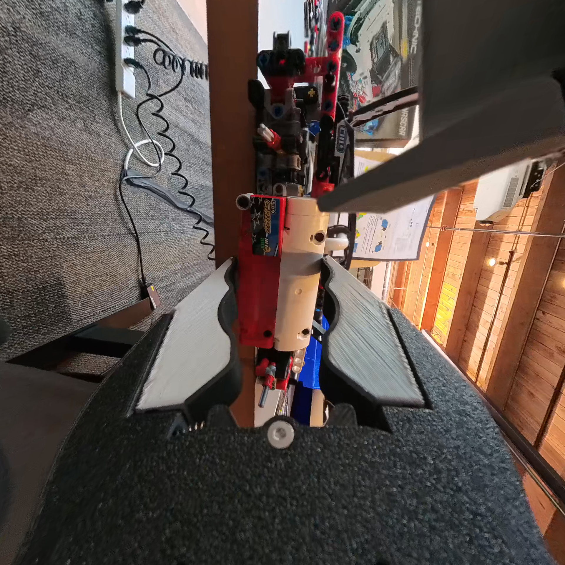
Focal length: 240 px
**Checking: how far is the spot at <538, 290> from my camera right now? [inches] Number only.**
118.3

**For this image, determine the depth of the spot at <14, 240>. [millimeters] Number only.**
565

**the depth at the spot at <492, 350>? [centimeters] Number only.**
368.9

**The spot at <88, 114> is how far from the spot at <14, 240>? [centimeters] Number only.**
42.9

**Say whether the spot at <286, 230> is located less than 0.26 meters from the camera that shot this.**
Yes.

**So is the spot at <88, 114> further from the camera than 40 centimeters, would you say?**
Yes.

